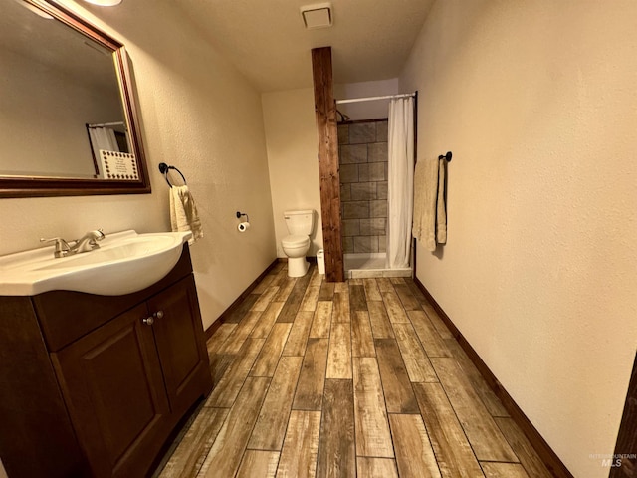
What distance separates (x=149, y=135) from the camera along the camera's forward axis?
1.38 meters

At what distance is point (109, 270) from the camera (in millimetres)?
699

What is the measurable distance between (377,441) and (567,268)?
963 millimetres

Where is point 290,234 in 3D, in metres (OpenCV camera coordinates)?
(-0.38, -0.06, 3.32)

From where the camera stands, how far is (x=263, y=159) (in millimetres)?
3137

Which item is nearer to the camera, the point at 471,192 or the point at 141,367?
the point at 141,367

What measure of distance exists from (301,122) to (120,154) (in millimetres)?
2355

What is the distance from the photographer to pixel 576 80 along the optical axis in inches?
29.2

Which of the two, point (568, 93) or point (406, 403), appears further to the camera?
point (406, 403)

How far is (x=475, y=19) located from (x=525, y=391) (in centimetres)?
177

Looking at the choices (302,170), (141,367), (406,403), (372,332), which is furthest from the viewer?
(302,170)

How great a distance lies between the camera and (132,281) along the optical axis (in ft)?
2.58

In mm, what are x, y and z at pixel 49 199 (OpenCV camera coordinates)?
(-1013, -148, 923)

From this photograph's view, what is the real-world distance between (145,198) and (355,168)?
246 cm

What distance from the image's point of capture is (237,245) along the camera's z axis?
2322mm

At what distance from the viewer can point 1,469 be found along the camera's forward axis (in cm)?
77

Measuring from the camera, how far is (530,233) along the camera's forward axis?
0.95m

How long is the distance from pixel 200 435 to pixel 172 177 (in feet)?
4.59

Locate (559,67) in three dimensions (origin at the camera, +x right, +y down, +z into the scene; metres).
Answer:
(0.78, -0.56, 0.79)

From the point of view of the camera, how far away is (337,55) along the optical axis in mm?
2398

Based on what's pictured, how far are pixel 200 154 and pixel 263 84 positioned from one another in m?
1.62

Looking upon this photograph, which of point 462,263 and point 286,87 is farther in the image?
point 286,87

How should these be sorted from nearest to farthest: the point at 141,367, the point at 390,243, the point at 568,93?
the point at 568,93 < the point at 141,367 < the point at 390,243
